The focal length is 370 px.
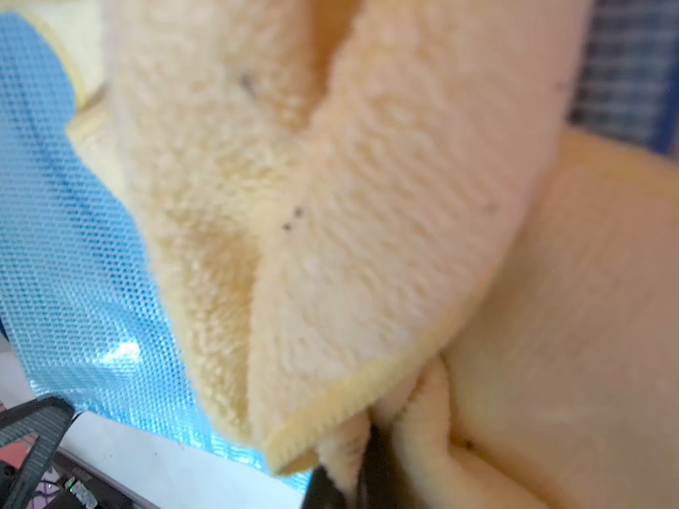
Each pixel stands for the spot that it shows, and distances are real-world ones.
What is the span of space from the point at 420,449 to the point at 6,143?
0.17m

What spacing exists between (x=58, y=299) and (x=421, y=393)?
16.3 cm

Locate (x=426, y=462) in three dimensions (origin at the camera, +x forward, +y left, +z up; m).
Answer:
(0.080, -0.019, -0.041)

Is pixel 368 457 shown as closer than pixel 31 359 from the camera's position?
Yes

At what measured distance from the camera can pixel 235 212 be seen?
6.6 centimetres

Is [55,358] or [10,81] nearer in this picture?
[10,81]

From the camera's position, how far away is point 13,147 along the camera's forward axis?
14.1 cm

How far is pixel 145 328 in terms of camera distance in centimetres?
16.1

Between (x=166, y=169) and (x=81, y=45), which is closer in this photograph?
(x=166, y=169)

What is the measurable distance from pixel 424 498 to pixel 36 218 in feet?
0.55

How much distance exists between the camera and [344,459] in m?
0.07

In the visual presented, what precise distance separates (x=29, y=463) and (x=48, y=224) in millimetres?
134

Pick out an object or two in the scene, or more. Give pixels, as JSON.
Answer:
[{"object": "bunched yellow cloth", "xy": [393, 163]}]

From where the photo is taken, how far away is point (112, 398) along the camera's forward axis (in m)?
0.19

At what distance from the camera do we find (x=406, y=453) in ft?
0.26

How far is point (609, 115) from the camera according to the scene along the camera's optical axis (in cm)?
5.3

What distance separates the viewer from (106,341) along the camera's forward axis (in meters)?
0.17

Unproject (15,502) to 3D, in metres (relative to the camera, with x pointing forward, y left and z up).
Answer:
(0.208, 0.165, -0.118)
